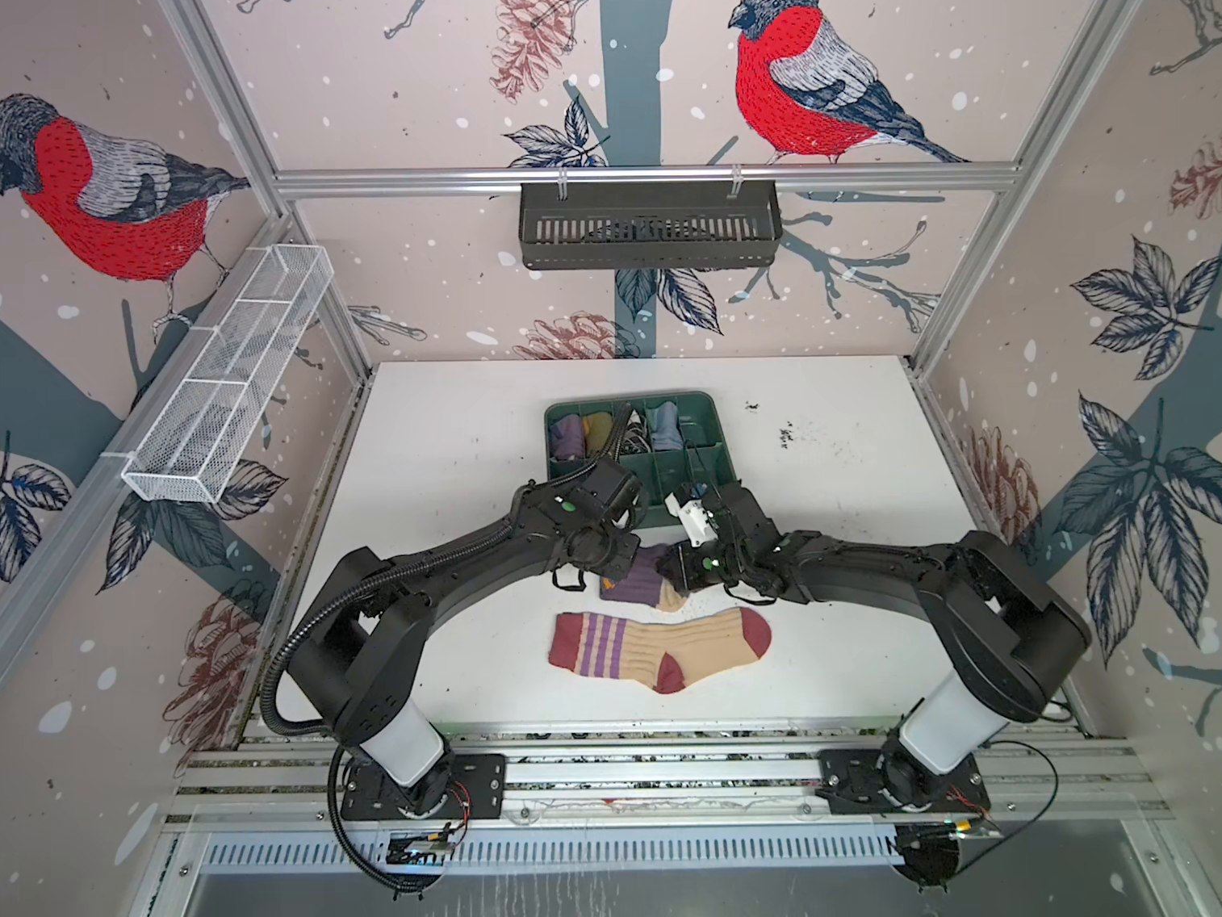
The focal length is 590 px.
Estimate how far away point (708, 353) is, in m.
1.250
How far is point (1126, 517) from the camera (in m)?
0.760
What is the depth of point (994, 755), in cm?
77.6
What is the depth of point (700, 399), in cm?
106.6
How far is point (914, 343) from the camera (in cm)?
123.0
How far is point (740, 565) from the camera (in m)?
0.719
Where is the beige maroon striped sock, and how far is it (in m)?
(666, 655), 0.844 m
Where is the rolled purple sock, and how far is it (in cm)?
(571, 434), 102.3 cm
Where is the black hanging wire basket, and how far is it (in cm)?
(629, 230), 107.4 cm
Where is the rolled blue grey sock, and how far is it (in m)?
(667, 435), 1.021 m
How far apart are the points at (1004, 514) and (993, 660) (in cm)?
67.9
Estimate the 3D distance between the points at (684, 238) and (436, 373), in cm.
58.5
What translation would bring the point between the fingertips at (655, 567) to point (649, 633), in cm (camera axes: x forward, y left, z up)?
-3.6, 1.2, -8.7
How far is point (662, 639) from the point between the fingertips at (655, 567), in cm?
10.3
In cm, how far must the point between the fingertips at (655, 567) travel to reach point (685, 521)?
10.7
